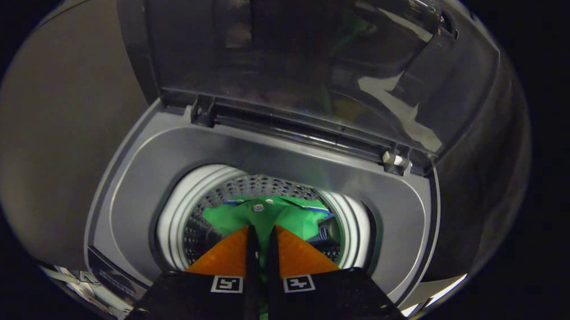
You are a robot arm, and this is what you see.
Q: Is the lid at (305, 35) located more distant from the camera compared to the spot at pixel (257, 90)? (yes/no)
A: No
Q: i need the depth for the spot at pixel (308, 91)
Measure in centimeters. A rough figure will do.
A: 18
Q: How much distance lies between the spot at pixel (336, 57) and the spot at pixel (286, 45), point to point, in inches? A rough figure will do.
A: 2
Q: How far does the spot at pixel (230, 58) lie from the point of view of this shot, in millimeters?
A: 153
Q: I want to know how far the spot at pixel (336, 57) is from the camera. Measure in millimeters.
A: 136
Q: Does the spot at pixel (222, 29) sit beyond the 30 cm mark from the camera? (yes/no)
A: No
